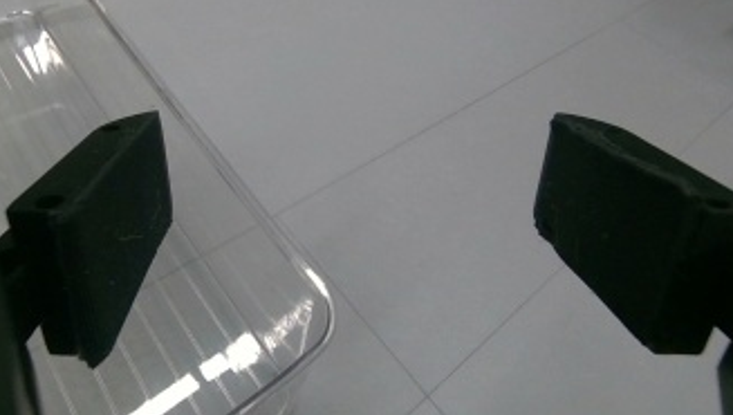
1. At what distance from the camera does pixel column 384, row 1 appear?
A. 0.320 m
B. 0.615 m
A. 0.320 m
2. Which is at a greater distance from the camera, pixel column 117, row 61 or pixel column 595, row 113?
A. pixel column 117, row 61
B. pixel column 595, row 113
B. pixel column 595, row 113
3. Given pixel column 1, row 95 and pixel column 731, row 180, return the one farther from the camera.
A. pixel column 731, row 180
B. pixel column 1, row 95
A. pixel column 731, row 180
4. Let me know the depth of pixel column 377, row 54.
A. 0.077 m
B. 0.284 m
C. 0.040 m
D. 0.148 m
B. 0.284 m
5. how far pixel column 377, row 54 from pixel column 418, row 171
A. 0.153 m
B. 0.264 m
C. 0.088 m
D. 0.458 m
C. 0.088 m
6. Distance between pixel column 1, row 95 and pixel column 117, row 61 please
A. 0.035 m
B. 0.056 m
B. 0.056 m
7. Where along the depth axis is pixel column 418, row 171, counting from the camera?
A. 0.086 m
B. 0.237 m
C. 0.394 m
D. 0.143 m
B. 0.237 m
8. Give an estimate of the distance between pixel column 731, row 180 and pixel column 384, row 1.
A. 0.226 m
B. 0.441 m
A. 0.226 m
